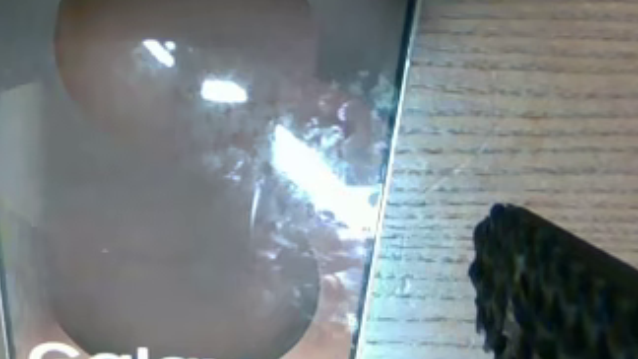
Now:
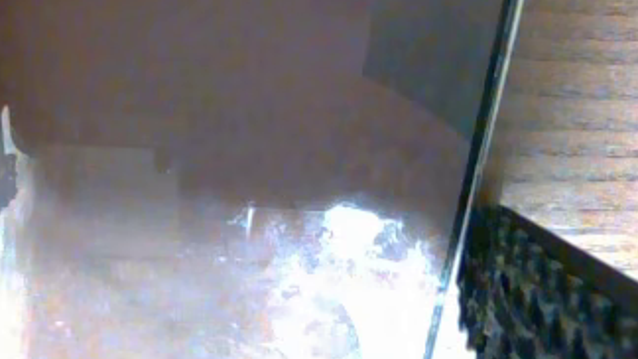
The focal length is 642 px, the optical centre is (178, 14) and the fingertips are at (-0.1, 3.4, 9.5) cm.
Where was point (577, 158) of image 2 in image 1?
[473, 136]
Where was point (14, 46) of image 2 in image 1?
[79, 56]
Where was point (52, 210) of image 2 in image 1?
[103, 168]
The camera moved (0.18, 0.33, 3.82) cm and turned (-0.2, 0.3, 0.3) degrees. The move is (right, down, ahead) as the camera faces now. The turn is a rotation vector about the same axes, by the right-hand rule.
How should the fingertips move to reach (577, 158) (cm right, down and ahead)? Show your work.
In image 1: (473, 136)
Lens distortion: small
Without the rotation = (473, 136) rotated by (0.2, -0.3, -0.3) degrees = (469, 132)
Parallax in x = 469 − 577 = -108 px
Pixels from centre = 469 − 178 = 291 px
Depth = (focal length × move right − pixels from centre × move ahead) ÷ parallax = (642 × 0.18 − 291 × 3.82) ÷ (-108) = (115.56 − 1111.62) ÷ (-108) = -996.06 ÷ (-108) = 9.2 cm
Right of the camera = (x − centre x) × depth ÷ focal length = (577 − 178) × 9.2 ÷ 642 = 5.7 cm
Down from the camera = (y − centre y) × depth ÷ focal length = (158 − 14) × 9.2 ÷ 642 = 2.1 cm
From the fingertips = (right, down, depth) − fingertips = (5.7, 2.1, 9.2) − (-0.1, 3.4, 9.5) = (5.8, -1.3, -0.3) cm
Between the fingers? no
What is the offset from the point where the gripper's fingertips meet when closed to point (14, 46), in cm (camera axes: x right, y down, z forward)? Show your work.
In image 1: (79, 56)
Lens distortion: small
Without the rotation = (79, 56) rotated by (0.2, -0.3, -0.3) degrees = (76, 54)
Parallax in x = 76 − 14 = 62 px
Pixels from centre = 76 − 178 = -102 px
Depth = (focal length × move right − pixels from centre × move ahead) ÷ parallax = (642 × 0.18 − (-102) × 3.82) ÷ 62 = (115.56 − (-389.64)) ÷ 62 = 505.2 ÷ 62 = 8.1 cm
Right of the camera = (x − centre x) × depth ÷ focal length = (14 − 178) × 8.1 ÷ 642 = -2.1 cm
Down from the camera = (y − centre y) × depth ÷ focal length = (46 − 14) × 8.1 ÷ 642 = 0.4 cm
From the fingertips = (right, down, depth) − fingertips = (-2.1, 0.4, 8.1) − (-0.1, 3.4, 9.5) = (-2.0, -3.0, -1.4) cm
Between the fingers? no
